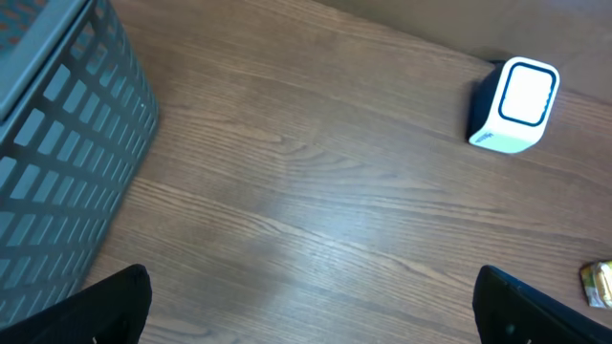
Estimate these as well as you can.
### What side-to-side motion aligns the claw with the grey slatted plastic basket @ (57, 143) (cm)?
Left 19.5 cm

### In the approach direction, what's the distance between the fingertips and the grey slatted plastic basket @ (57, 143) (cm)?
Approx. 15.5 cm

